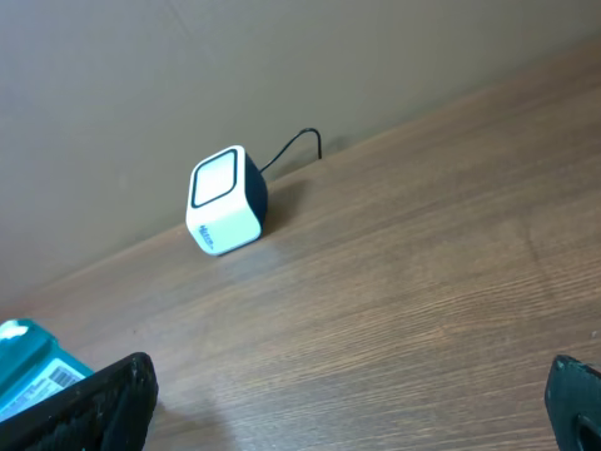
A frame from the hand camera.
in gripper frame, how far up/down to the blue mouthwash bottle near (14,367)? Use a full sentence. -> In the gripper's frame, the vertical correction needed to align with the blue mouthwash bottle near (14,367) is 13.9 cm down.
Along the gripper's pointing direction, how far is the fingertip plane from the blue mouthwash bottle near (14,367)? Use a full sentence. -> In the gripper's forward direction, the gap from the tips to the blue mouthwash bottle near (14,367) measures 14.3 cm.
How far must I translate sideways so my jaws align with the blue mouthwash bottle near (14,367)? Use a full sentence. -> Centering the tool tip on the blue mouthwash bottle near (14,367) calls for a sideways translation of 24.0 cm left.
